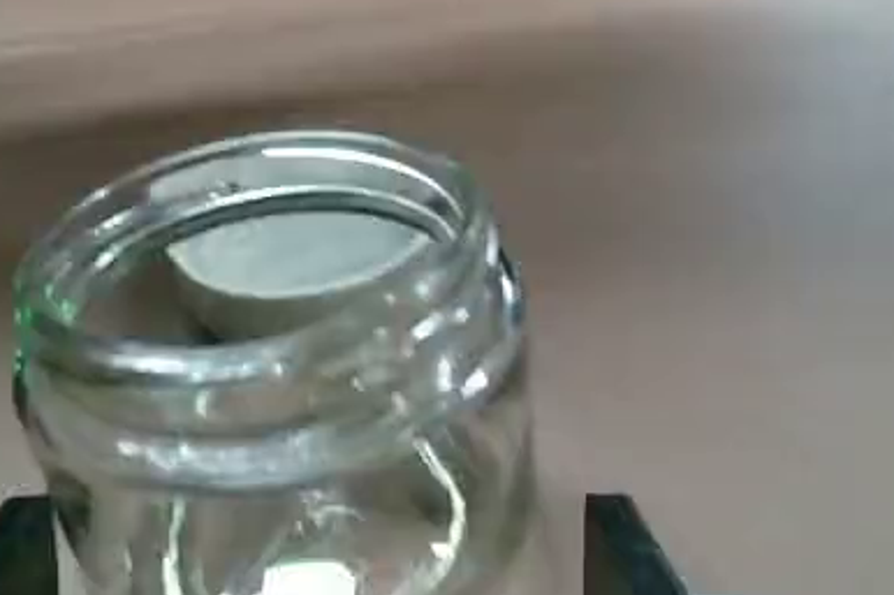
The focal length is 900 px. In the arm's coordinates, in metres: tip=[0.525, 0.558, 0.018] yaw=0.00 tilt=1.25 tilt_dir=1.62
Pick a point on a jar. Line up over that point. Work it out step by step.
Jar: pixel (292, 501)
Where the gripper would land: (326, 505)
Gap right in the picture ≈ -0.005 m
Gap up in the picture ≈ -0.002 m
Picture right, in the arm's axes = (cos(yaw), sin(yaw)) = (cos(0.00), sin(0.00)) = (1.000, 0.000)
Picture up, in the arm's axes = (-sin(yaw), cos(yaw)) = (0.000, 1.000)
Move = gap right × picture right + gap up × picture up = -0.005 × (1.000, 0.000) + (-0.002) × (0.000, 1.000) = (-0.005, -0.002) m
New position = tip + move = (0.525, 0.558) + (-0.005, -0.002) = (0.520, 0.556) m
Distance to move = √((-0.005)² + (-0.002)²) = 0.005 m
Lined up before the move (within 0.02 m)? 0.005 < 0.02, so yes
